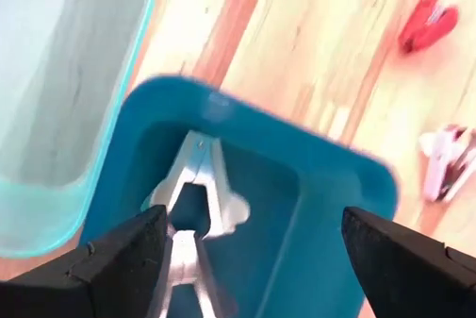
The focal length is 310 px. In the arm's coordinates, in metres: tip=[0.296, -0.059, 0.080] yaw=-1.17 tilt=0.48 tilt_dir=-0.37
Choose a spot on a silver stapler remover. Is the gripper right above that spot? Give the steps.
Silver stapler remover: pixel (217, 209)
Where the gripper would land: (216, 209)
Gap right in the picture: about 0.000 m
Gap up in the picture: about 0.000 m
Picture right, in the arm's axes = (cos(yaw), sin(yaw)) = (cos(-1.17), sin(-1.17)) = (0.390, -0.921)
Picture up, in the arm's axes = (-sin(yaw), cos(yaw)) = (0.921, 0.390)
Move = gap right * picture right + gap up * picture up = 0.000 * (0.390, -0.921) + 0.000 * (0.921, 0.390) = (0.000, 0.000) m
Goal = tip + move = (0.296, -0.059) + (0.000, 0.000) = (0.296, -0.059) m
Length of the move = sqrt(0.000^2 + 0.000^2) = 0.000 m
Lined up (within 0.02 m)? 0.000 < 0.02, so yes
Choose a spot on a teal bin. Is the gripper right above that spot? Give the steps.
Teal bin: pixel (339, 179)
Where the gripper would land: (216, 209)
Gap right in the picture: about 0.068 m
Gap up in the picture: about 0.015 m
Picture right, in the arm's axes = (cos(yaw), sin(yaw)) = (cos(-1.17), sin(-1.17)) = (0.390, -0.921)
Picture up, in the arm's axes = (-sin(yaw), cos(yaw)) = (0.921, 0.390)
Move = gap right * picture right + gap up * picture up = 0.068 * (0.390, -0.921) + 0.015 * (0.921, 0.390) = (0.040, -0.057) m
Goal = tip + move = (0.296, -0.059) + (0.040, -0.057) = (0.336, -0.116) m
Length of the move = sqrt(0.040^2 + (-0.057)^2) = 0.070 m
Lined up (within 0.02 m)? 0.070 >= 0.02, so no
